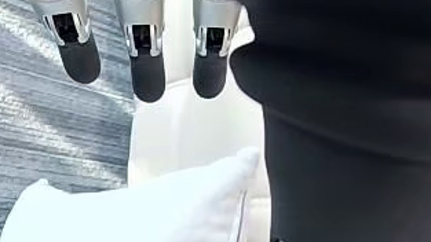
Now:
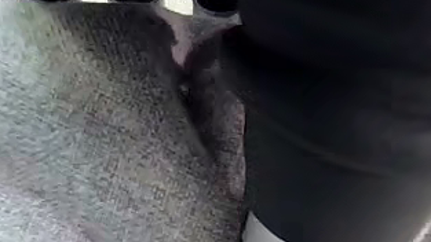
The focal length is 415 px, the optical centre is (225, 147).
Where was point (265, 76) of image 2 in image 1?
on the gripper
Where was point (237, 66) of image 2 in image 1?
on the gripper
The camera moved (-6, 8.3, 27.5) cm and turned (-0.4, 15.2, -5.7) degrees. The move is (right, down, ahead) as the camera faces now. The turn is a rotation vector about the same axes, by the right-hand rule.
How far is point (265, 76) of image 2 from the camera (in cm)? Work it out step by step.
In image 1: it moves with the camera, so can't triangulate
Estimated depth ≈ 6.1 cm
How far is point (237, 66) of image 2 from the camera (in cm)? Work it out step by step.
In image 1: it moves with the camera, so can't triangulate
Estimated depth ≈ 6.5 cm
